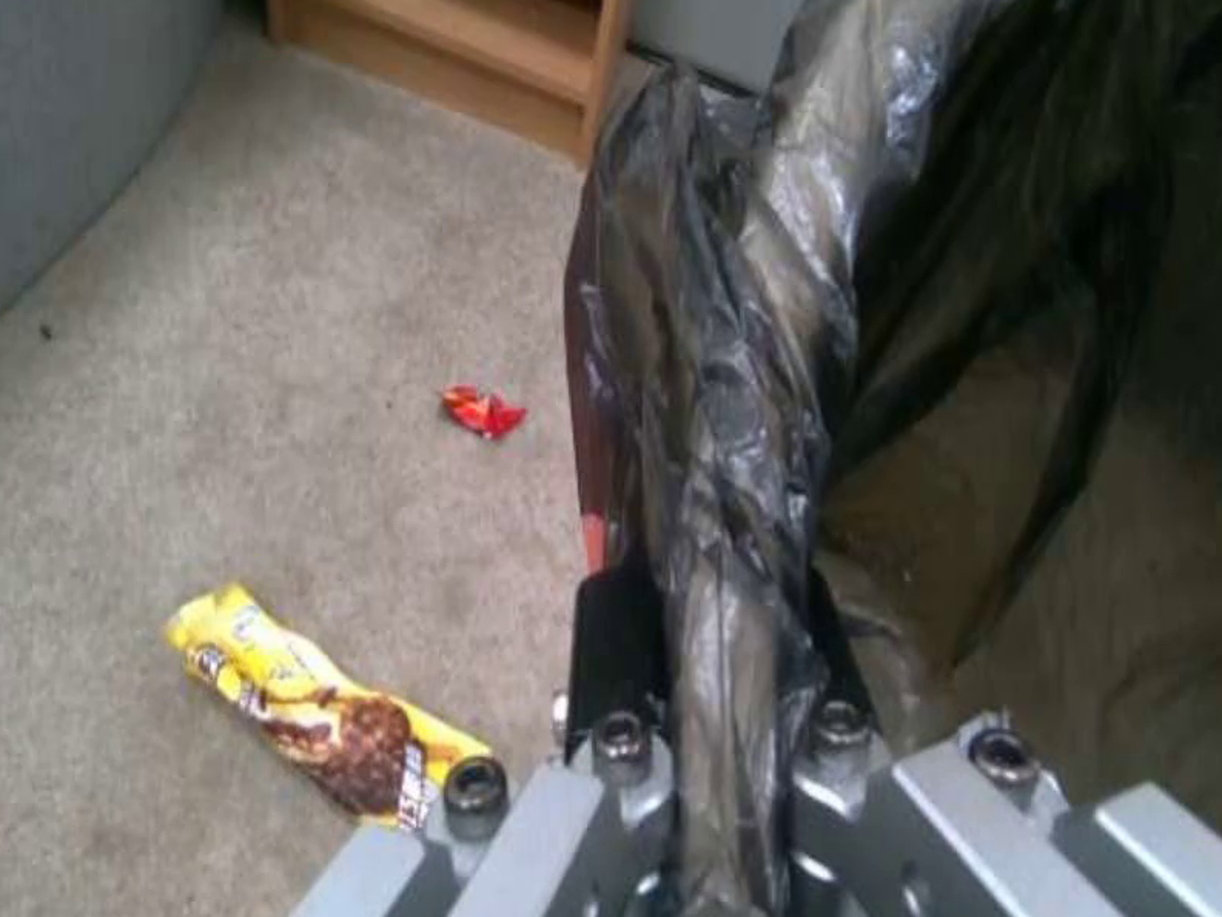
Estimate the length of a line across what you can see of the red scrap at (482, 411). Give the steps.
Physical size ≈ 6.7 cm
Edges: (443, 392), (516, 428)
Apparent size = √((516 − 443)² + (428 − 392)²) = 81 px
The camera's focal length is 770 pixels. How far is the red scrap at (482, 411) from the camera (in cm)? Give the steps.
Depth = focal length × physical size / apparent size = 770 × 6.7 / 81 = 63.7 cm
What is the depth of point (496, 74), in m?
0.941
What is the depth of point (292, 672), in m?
0.479
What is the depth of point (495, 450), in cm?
65.1
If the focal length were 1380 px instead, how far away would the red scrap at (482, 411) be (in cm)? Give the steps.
Depth = focal length × physical size / apparent size = 1380 × 6.7 / 81 = 114.1 cm
